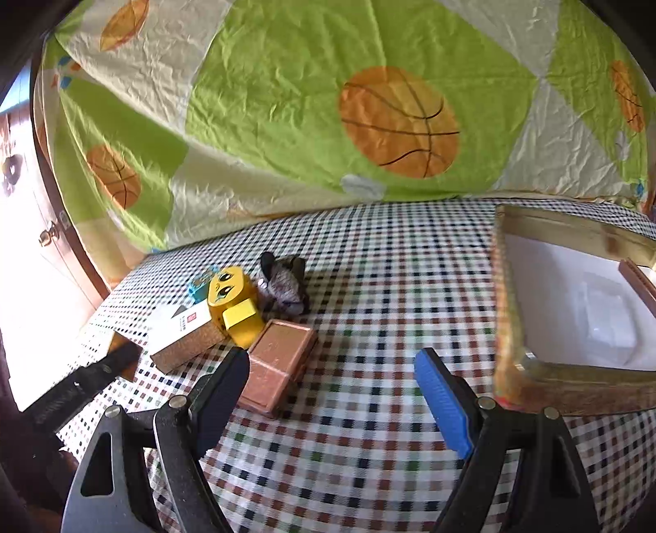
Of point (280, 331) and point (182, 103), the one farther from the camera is point (182, 103).
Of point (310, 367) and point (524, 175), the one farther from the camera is point (524, 175).
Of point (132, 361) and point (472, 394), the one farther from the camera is point (132, 361).
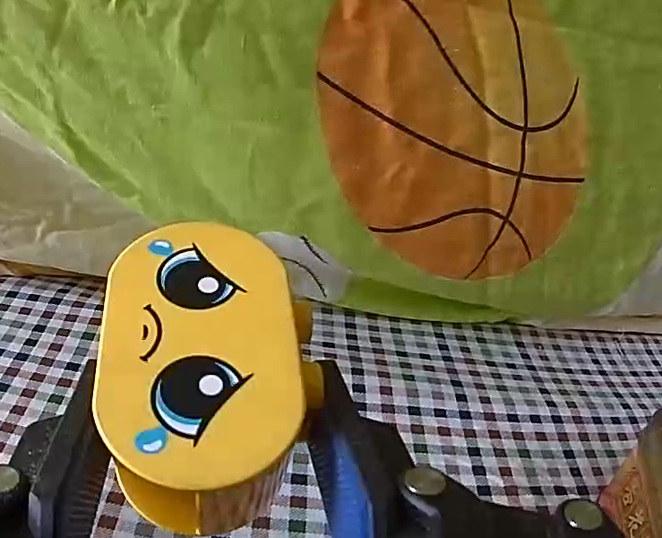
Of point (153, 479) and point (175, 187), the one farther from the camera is point (175, 187).
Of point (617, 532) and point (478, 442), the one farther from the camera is point (478, 442).
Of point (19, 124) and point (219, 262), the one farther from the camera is point (19, 124).
